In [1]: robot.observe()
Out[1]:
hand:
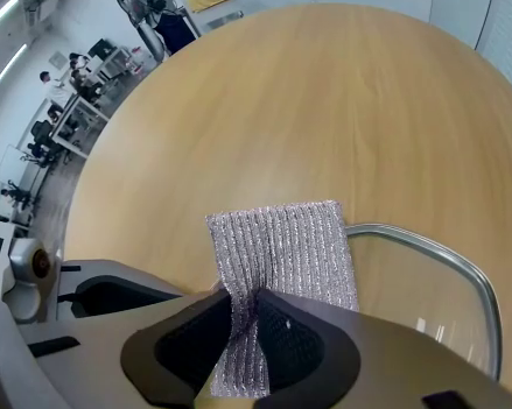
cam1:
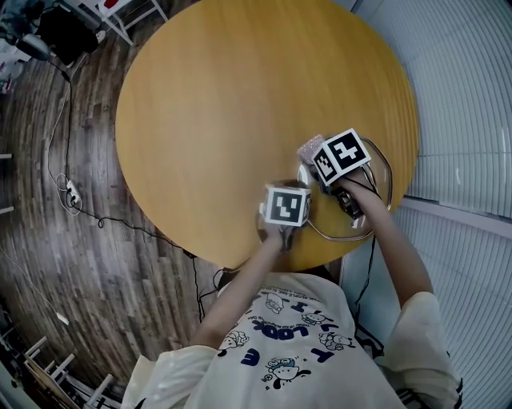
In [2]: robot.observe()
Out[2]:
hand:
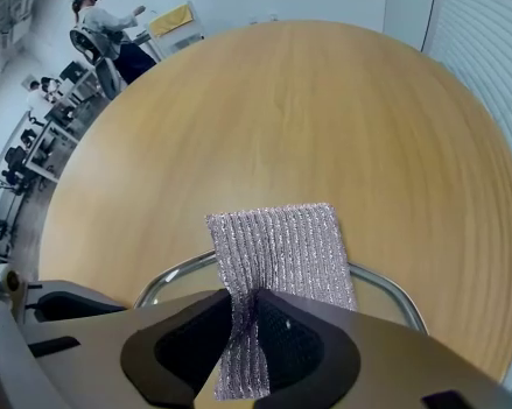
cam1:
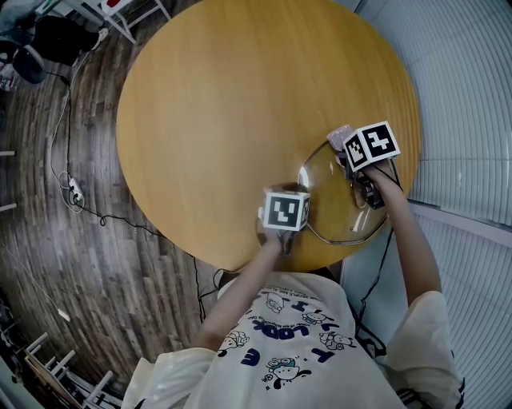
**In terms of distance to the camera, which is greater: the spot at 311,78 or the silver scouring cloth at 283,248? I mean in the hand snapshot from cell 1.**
The spot at 311,78

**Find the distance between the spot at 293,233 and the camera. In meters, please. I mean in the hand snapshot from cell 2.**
About 0.117 m

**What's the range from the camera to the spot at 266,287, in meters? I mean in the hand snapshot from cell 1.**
About 0.108 m

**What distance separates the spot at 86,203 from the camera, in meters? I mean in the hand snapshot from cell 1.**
About 0.289 m

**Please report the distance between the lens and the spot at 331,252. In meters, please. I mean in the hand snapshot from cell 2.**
About 0.120 m

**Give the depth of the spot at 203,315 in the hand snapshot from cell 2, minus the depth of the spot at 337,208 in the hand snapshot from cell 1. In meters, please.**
-0.050 m

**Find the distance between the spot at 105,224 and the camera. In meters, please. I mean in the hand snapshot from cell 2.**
About 0.218 m

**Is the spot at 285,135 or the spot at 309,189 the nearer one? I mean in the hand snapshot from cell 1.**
The spot at 309,189

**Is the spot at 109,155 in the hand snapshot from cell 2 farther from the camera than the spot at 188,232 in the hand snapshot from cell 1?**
Yes

